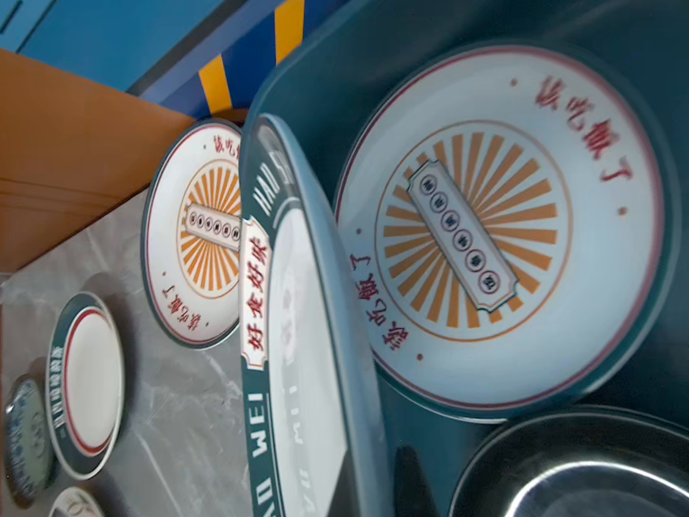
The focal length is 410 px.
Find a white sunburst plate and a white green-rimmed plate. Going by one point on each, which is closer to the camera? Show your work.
White sunburst plate: at (503, 204), depth ≈ 20.4 cm
White green-rimmed plate: at (85, 359), depth ≈ 46.9 cm
Depths: 20.4 < 46.9
Answer: white sunburst plate
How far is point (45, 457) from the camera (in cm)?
51.4
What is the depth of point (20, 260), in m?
0.631
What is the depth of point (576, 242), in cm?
18.1
